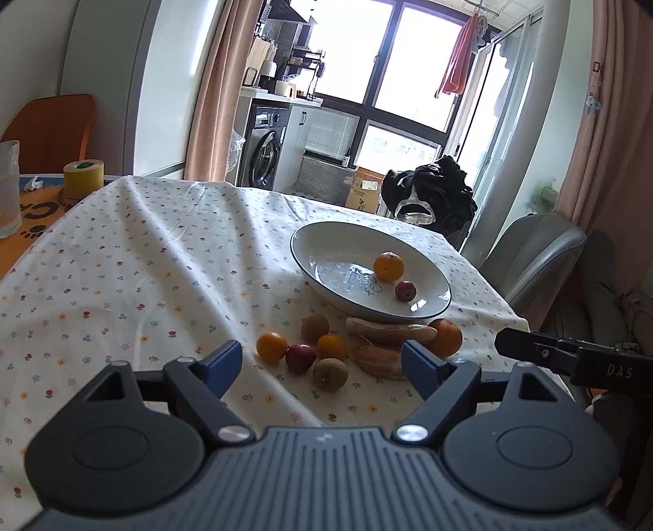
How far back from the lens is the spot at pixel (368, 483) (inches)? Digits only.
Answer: 1.7
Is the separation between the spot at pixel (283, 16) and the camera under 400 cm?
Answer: Yep
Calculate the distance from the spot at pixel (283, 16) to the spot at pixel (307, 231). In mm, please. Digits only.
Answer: 2357
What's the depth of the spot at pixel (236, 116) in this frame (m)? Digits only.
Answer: 1.485
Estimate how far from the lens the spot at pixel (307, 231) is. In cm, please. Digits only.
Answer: 39.6
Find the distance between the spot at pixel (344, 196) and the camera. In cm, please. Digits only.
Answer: 290.1
